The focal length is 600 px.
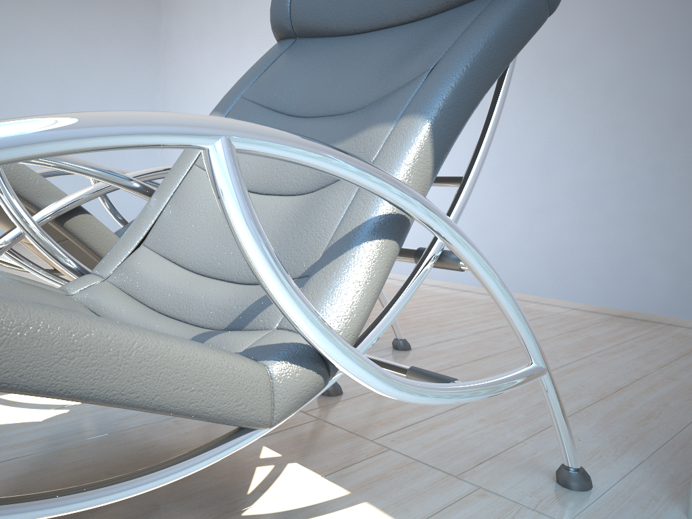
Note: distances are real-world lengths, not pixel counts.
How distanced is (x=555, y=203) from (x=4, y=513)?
3.41 meters

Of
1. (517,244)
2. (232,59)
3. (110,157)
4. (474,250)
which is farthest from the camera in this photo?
(110,157)

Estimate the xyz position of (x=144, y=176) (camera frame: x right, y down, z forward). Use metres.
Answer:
(-0.52, -0.21, 1.54)

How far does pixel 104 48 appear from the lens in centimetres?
620

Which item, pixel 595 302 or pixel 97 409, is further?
pixel 595 302

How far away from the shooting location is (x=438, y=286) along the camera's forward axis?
4.14 meters

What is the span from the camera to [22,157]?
0.45 meters

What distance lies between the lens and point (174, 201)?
4.02 feet

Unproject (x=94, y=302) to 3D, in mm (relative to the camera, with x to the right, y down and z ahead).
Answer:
(-458, 78, 1091)

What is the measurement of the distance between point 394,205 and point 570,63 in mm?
3092

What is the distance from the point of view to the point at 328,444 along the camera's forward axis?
4.76 feet

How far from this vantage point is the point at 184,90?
635cm

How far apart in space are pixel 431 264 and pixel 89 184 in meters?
6.06

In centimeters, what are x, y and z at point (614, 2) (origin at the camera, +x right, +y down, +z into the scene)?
(145, -139, 323)

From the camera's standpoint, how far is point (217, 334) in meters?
0.84

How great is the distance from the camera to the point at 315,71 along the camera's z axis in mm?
1294

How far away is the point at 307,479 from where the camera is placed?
127 cm

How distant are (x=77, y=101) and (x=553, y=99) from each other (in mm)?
4740

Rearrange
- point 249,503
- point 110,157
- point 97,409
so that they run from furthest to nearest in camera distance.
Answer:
1. point 110,157
2. point 97,409
3. point 249,503

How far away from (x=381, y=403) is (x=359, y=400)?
7 centimetres

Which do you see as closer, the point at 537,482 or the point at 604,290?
the point at 537,482

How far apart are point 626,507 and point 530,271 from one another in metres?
2.55

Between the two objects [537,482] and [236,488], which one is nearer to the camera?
[236,488]
